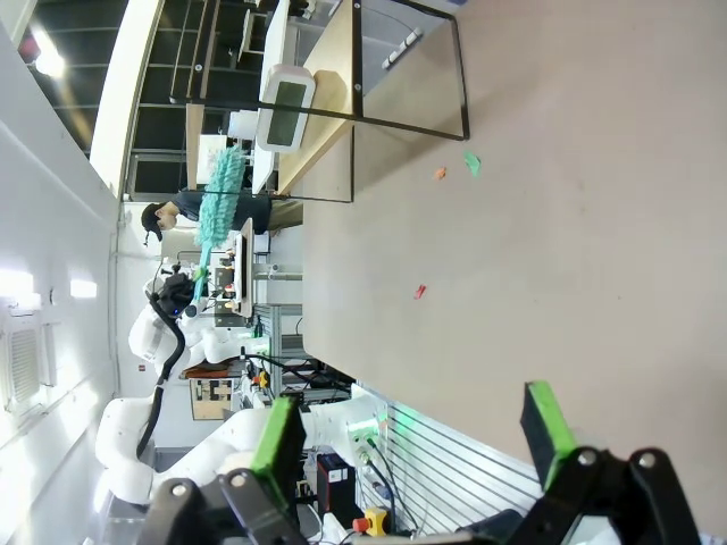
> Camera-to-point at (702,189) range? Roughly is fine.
Its depth is about 9 inches.
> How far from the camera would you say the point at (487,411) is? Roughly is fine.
I'd estimate 18 inches.
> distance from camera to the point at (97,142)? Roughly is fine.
178 inches from the camera.
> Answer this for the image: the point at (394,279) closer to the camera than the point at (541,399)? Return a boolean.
false
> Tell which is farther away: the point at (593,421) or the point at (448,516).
The point at (448,516) is deeper.
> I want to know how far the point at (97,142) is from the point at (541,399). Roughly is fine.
Roughly 240 inches.
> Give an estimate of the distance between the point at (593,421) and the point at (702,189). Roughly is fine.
Roughly 9 inches.
